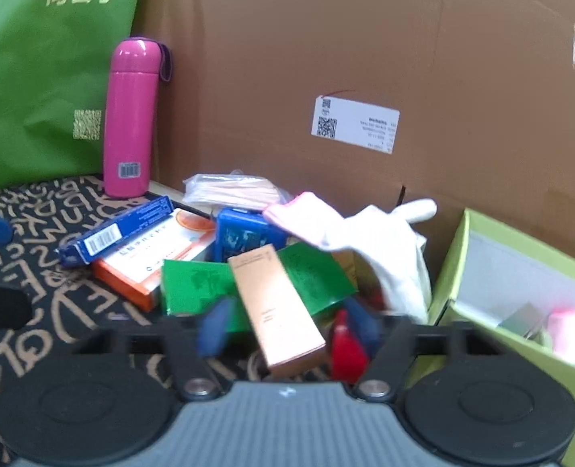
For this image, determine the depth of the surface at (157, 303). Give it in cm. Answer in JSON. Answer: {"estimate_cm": 19.6}
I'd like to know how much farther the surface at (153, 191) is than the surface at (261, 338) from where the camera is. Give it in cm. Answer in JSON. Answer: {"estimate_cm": 23.1}
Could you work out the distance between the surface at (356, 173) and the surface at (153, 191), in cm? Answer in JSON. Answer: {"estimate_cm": 26.3}
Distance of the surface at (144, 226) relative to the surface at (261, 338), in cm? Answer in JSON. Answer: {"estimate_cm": 15.9}
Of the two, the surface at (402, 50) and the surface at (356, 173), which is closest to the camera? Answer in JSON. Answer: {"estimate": "surface at (402, 50)"}
